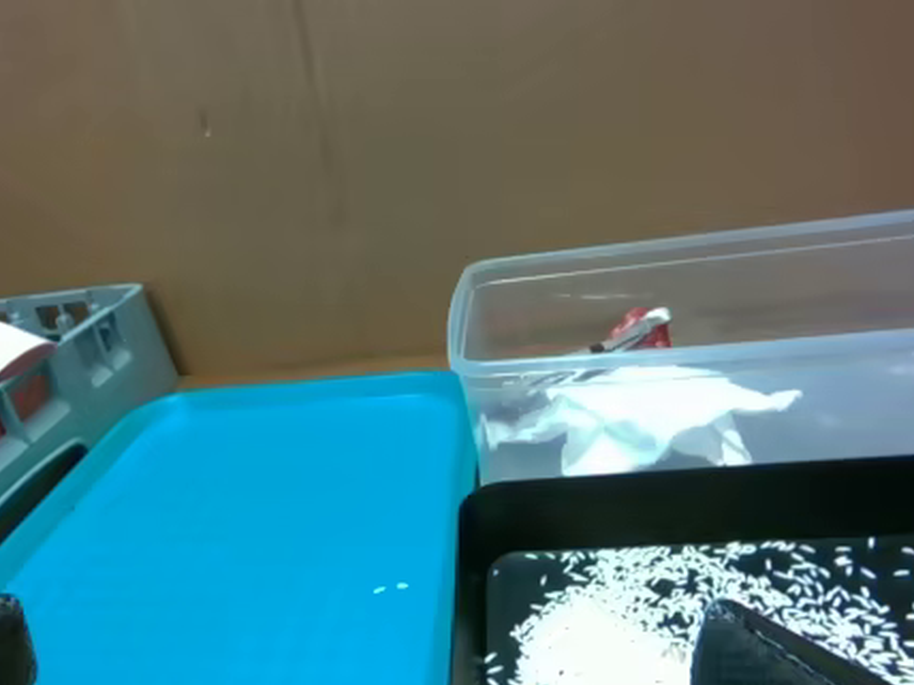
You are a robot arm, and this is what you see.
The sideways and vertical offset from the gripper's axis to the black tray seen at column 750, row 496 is 19.1 cm to the right and 12.1 cm down.
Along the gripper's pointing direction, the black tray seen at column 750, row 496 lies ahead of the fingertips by 21.4 cm.
